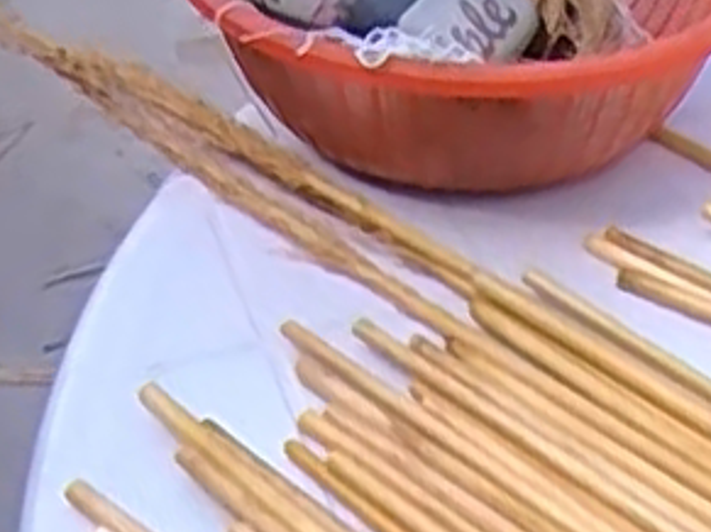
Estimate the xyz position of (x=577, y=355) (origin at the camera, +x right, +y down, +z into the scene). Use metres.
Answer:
(0.085, 0.034, 0.529)

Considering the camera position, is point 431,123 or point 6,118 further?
point 6,118

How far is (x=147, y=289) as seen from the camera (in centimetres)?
57.2

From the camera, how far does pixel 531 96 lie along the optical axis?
540 millimetres

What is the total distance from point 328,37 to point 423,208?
0.340ft

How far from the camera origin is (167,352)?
0.540 metres

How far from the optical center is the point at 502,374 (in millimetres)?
521

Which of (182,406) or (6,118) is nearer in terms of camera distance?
(182,406)

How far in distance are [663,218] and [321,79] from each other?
0.160 m

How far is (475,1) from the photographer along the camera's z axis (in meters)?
0.548

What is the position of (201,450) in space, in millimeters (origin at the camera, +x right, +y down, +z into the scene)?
(-52, 62, 487)

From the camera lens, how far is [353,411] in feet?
1.659

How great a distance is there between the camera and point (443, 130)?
1.828ft

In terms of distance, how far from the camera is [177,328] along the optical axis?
0.551 meters

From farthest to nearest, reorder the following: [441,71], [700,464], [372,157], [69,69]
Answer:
[69,69] → [372,157] → [441,71] → [700,464]

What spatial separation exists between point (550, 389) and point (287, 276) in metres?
0.122

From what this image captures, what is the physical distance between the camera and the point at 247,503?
466 mm

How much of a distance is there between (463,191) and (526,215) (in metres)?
0.031

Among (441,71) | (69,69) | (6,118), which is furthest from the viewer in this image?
(6,118)

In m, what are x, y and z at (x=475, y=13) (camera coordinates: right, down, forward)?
(0.047, -0.101, 0.547)

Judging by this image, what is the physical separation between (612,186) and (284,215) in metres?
0.145

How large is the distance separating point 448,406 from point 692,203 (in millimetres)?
165
